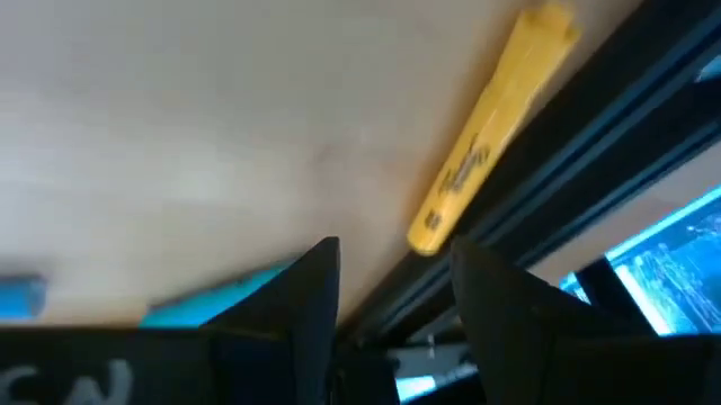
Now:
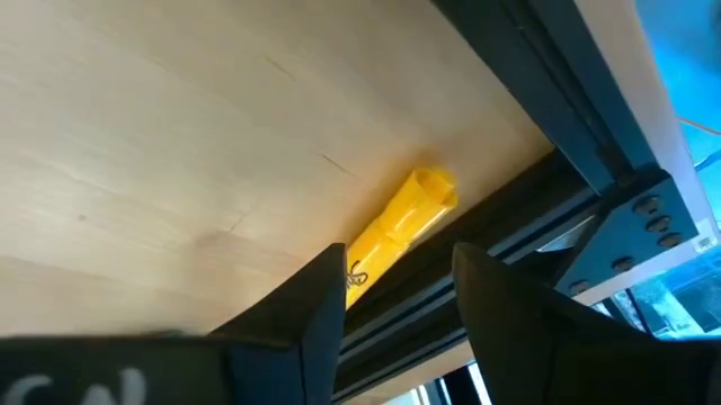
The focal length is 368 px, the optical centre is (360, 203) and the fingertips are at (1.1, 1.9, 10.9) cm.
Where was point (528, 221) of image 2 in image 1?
[672, 44]
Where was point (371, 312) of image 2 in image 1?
[494, 199]
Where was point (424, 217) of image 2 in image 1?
[544, 62]
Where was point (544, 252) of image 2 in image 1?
[701, 82]
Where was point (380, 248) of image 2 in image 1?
[498, 111]
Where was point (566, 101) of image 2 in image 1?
out of view
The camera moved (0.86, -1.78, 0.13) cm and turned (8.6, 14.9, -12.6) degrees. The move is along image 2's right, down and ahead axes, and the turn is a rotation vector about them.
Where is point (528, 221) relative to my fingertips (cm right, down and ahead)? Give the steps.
Same point in image 1: (672, 44)
Lens distortion: small
Corrected for the turn = (672, 44) rotated by (-8.6, -14.9, 12.6) degrees = (543, 173)
Shift in y = 173 - 221 = -48 px
Pixels from centre = 173 - 203 = -30 px
Depth = (focal length * move down - pixels from centre * move ahead) / shift = (368 * (-1.78) - (-30) * 0.13) / (-48) = (-655.04 - (-3.9)) / (-48) = -651.14 / (-48) = 13.6 cm
Right of the camera = (x - centre x) * depth / focal length = (528 - 360) * 13.6 / 368 = 6.2 cm
Down from the camera = (y - centre y) * depth / focal length = (221 - 203) * 13.6 / 368 = 0.7 cm
Offset = (right, down, depth) - fingertips = (6.2, 0.7, 13.6) - (1.1, 1.9, 10.9) = (5.1, -1.2, 2.7) cm
Between the fingers? no
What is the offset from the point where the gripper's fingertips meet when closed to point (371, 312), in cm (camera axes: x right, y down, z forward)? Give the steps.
Same point in image 1: (494, 199)
Lens distortion: small
Corrected for the turn = (494, 199) rotated by (-8.6, -14.9, 12.6) degrees = (386, 271)
Shift in y = 271 - 312 = -41 px
Pixels from centre = 271 - 203 = 68 px
Depth = (focal length * move down - pixels from centre * move ahead) / shift = (368 * (-1.78) - 68 * 0.13) / (-41) = (-655.04 - 8.84) / (-41) = -663.88 / (-41) = 16.2 cm
Right of the camera = (x - centre x) * depth / focal length = (371 - 360) * 16.2 / 368 = 0.5 cm
Down from the camera = (y - centre y) * depth / focal length = (312 - 203) * 16.2 / 368 = 4.8 cm
Offset = (right, down, depth) - fingertips = (0.5, 4.8, 16.2) - (1.1, 1.9, 10.9) = (-0.6, 2.9, 5.3) cm
Between the fingers? no
